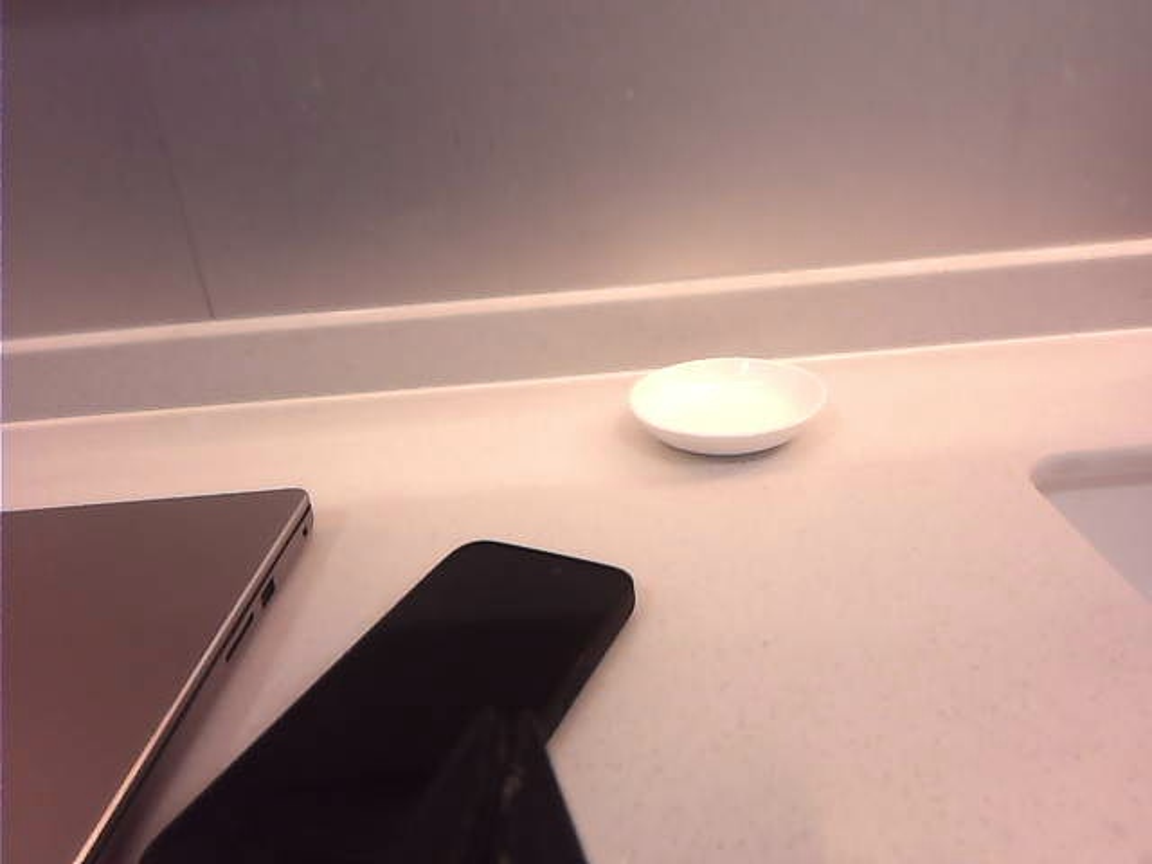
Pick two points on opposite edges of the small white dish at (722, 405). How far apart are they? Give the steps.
Real size ≈ 9.7 cm
Edges: (632, 406), (821, 406)
Apparent size = 821 - 632 = 189 px
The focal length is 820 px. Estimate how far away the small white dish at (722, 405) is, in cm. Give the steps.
Depth = focal length × real size / apparent size = 820 × 9.7 / 189 = 42.1 cm
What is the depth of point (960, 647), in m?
0.276
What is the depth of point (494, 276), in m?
0.518
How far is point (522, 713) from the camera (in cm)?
24.9
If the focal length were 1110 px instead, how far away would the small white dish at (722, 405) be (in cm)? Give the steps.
Depth = focal length × real size / apparent size = 1110 × 9.7 / 189 = 57.0 cm
